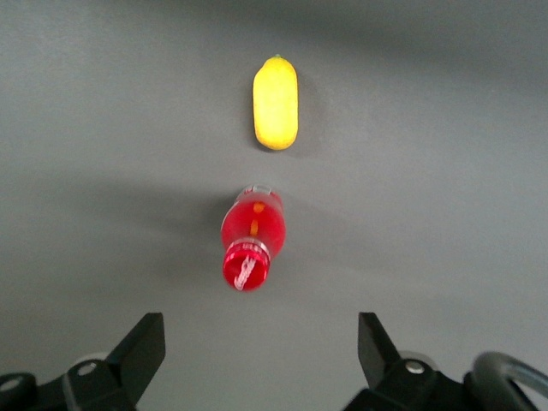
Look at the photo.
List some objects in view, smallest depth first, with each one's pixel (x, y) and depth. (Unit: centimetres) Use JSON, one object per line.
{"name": "red bottle", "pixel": [253, 229], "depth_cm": 21.7}
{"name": "yellow squash", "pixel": [275, 86], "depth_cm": 28.4}

